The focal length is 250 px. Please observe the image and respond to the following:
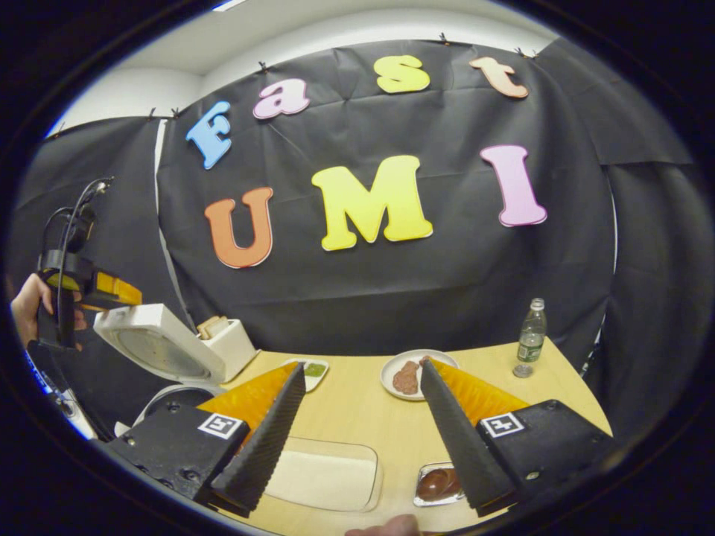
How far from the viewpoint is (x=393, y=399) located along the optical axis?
1.526 ft

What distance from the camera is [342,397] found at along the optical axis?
1.627 ft

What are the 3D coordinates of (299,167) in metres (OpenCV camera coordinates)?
(-0.199, -0.390, 0.729)

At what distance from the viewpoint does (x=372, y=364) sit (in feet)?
2.06

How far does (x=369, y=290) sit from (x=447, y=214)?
358mm

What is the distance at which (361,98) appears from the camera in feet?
2.12

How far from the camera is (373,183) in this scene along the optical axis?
70.1 cm

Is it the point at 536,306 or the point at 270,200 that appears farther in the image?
the point at 270,200

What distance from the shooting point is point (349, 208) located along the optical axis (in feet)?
2.39

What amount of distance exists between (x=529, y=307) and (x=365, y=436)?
26.04 inches

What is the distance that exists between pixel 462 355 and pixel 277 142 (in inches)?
39.12

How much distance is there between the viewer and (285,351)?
0.83m

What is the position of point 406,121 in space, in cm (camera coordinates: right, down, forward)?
(16.0, -55.3, 64.2)

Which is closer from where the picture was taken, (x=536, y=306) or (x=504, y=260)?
(x=536, y=306)

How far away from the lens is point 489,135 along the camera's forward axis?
0.58 meters

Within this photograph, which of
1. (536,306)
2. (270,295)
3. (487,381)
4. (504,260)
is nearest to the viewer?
(536,306)

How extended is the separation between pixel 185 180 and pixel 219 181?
0.19 meters

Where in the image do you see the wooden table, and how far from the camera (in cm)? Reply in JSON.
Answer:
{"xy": [360, 406], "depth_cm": 46.0}
